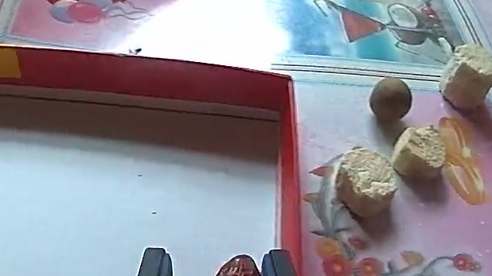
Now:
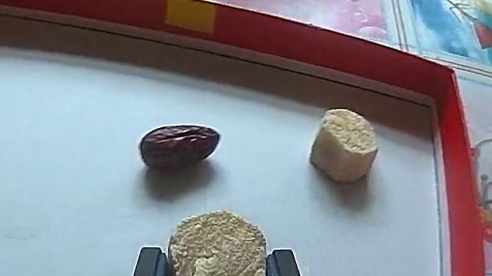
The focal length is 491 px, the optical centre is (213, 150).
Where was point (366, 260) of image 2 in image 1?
out of view
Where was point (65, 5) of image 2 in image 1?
out of view
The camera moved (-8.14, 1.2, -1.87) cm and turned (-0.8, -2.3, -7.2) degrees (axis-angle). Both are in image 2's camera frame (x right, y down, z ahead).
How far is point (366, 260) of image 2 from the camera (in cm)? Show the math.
In image 1: out of view, so can't triangulate
Estimated depth ≈ 18.9 cm
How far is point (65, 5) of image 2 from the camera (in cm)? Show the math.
In image 1: out of view, so can't triangulate
Estimated depth ≈ 24.2 cm
